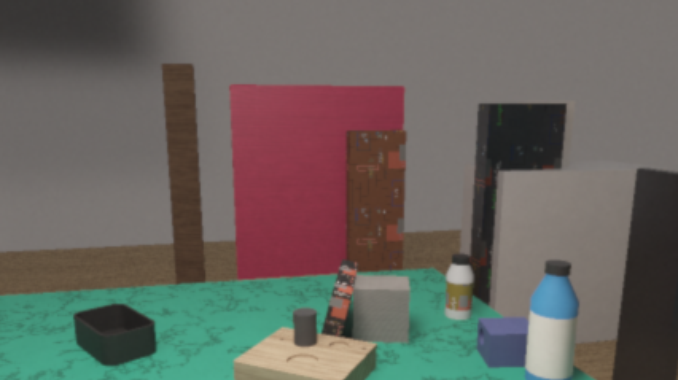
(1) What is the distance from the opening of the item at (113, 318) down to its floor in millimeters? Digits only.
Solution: 40
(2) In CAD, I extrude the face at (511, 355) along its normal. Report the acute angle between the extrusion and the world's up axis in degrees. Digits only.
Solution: 90
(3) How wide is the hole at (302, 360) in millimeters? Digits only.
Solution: 40
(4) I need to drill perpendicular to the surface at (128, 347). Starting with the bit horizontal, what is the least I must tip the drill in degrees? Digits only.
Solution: 0
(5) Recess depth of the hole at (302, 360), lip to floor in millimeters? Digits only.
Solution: 4
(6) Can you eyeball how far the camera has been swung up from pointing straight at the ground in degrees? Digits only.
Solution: 82
